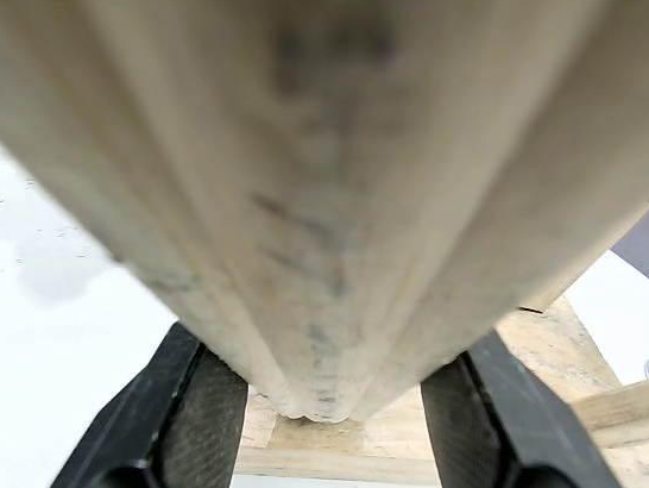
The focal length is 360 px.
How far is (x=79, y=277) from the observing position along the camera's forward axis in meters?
0.205

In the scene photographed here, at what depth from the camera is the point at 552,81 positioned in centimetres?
2.8

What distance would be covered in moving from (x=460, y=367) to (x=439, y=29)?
54mm

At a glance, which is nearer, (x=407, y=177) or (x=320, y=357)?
(x=407, y=177)

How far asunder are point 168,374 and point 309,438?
7.5 centimetres

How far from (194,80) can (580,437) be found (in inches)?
2.66

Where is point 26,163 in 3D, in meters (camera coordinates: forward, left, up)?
(0.037, 0.029, 0.008)

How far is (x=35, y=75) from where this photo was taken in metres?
0.031

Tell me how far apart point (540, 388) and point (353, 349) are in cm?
3.2

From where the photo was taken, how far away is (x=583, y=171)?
0.110ft

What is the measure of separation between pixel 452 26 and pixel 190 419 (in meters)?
0.063

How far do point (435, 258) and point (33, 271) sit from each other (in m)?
0.235

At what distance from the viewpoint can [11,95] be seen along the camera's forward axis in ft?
0.107

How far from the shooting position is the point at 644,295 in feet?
1.055

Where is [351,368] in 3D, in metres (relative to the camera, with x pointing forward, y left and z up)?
(0.065, -0.005, -0.023)

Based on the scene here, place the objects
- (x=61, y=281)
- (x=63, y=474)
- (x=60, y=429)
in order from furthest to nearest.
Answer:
(x=61, y=281) > (x=60, y=429) > (x=63, y=474)

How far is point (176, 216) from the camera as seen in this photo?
0.041 metres

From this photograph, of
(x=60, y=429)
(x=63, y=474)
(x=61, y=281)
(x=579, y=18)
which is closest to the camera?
(x=579, y=18)

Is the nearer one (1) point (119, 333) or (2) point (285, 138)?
(2) point (285, 138)

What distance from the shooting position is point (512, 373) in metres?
0.059

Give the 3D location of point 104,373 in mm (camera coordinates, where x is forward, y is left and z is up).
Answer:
(168, 103, -61)

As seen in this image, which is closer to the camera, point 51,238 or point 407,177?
point 407,177

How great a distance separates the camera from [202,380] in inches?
2.52
